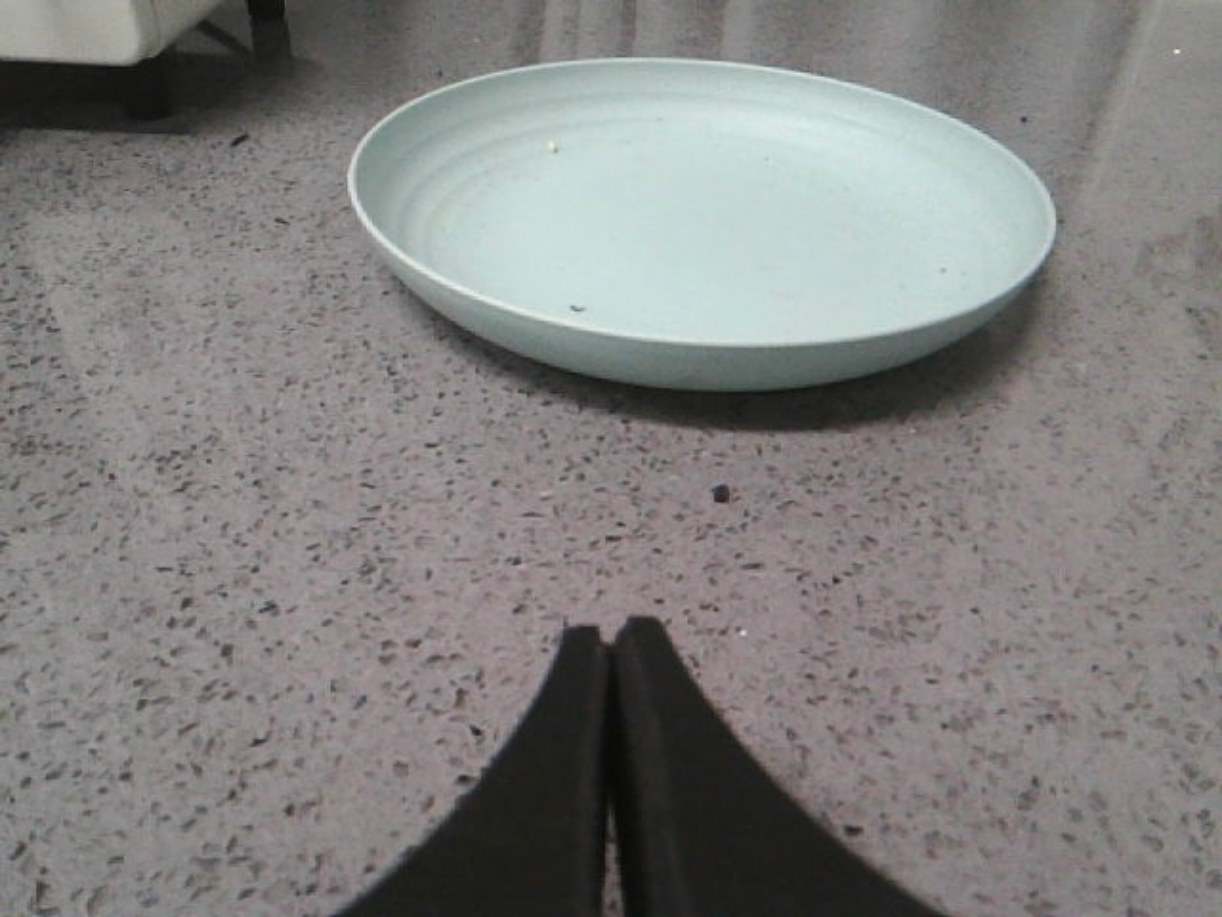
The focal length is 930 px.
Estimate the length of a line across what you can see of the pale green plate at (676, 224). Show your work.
Physical size: about 18.4 cm
Opposite edges: (354, 206), (1048, 244)
Size in pixels = sqrt((1048 - 354)^2 + (244 - 206)^2) = 695 px
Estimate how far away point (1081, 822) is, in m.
0.148
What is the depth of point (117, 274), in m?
0.269
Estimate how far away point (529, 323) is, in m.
0.210
